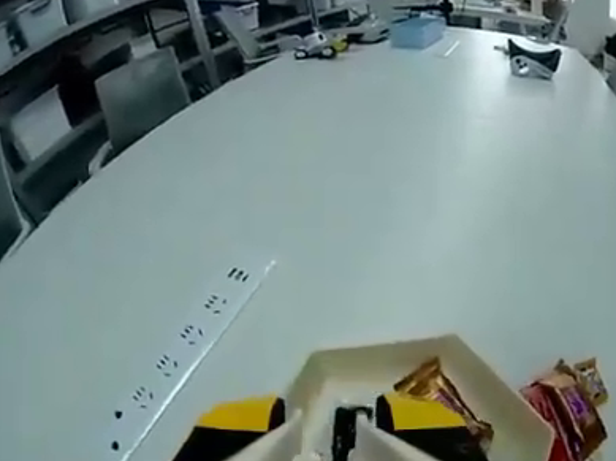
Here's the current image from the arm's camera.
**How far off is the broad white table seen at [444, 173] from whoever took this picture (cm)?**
~42.9 cm.

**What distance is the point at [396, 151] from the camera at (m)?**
~0.489 m.

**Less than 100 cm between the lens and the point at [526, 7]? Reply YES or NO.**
NO.

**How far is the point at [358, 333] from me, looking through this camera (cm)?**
~28.0 cm.

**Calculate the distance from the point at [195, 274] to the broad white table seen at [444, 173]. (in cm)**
~34.8 cm.

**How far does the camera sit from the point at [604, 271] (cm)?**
~25.9 cm.

